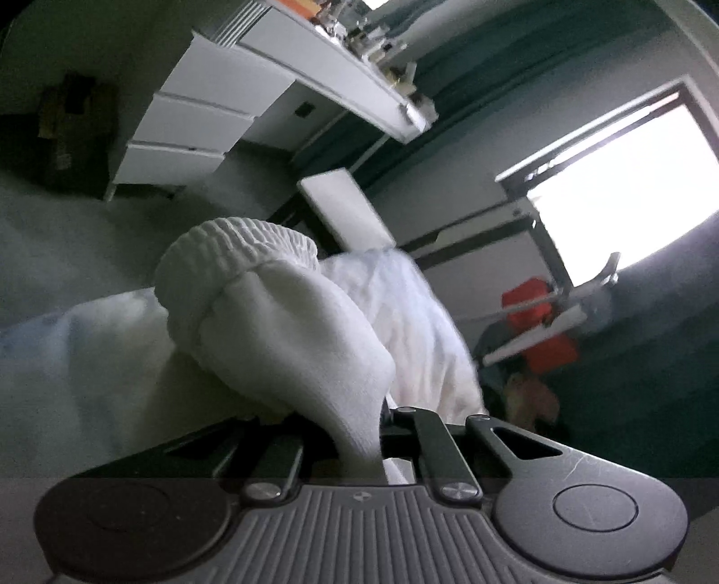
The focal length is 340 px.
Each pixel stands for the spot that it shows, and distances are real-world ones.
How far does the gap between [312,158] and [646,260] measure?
1816mm

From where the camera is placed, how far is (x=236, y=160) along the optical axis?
1435 mm

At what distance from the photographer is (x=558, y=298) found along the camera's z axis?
3.472 ft

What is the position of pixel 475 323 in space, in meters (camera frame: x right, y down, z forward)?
(0.450, 0.057, 1.335)

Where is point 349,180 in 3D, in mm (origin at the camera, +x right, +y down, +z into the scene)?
(-65, -504, 1244)

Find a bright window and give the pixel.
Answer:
[629, 189]

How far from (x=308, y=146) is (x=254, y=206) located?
0.600 meters

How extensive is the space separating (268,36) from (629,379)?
192.6 cm

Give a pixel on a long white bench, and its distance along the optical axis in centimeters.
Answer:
(341, 76), 86.8 centimeters

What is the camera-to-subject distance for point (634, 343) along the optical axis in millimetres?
1206

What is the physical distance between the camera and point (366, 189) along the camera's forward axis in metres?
1.733

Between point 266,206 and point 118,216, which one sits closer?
point 118,216

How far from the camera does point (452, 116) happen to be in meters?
1.432

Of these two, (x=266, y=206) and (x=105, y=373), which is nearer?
(x=105, y=373)

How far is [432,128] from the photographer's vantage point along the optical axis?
149.2 cm

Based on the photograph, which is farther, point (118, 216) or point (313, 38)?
point (118, 216)

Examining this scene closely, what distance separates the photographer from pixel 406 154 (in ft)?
5.187

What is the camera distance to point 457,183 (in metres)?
1.592

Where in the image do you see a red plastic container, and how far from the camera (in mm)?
[552, 354], 1178 mm

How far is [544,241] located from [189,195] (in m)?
1.587
